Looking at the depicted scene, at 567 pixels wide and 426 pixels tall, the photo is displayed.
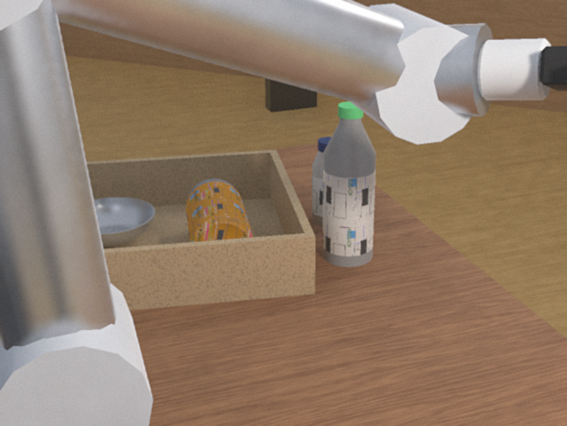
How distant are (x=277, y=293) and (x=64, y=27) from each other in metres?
4.295

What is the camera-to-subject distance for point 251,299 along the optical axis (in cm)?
97.5

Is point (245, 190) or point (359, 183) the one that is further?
point (245, 190)

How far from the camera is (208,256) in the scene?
94.4cm

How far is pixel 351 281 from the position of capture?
1.012 metres

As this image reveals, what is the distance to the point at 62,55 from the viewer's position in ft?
1.585

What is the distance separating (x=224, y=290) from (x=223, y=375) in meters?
0.148

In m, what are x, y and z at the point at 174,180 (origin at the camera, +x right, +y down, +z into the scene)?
(-0.157, -0.047, 1.210)

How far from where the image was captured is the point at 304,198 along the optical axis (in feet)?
4.101

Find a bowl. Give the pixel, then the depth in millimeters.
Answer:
[122,219], 1158 millimeters

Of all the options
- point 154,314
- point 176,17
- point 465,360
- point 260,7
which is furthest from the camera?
point 154,314

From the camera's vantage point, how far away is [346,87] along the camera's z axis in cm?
65.2

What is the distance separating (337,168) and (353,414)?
32.6cm

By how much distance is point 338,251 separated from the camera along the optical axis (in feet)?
3.416

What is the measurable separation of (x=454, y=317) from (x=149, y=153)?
2.594 m

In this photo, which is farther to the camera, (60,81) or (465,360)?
(465,360)

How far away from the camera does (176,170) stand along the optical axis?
120.4 cm

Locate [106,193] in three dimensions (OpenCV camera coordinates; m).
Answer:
(-0.254, -0.029, 1.201)
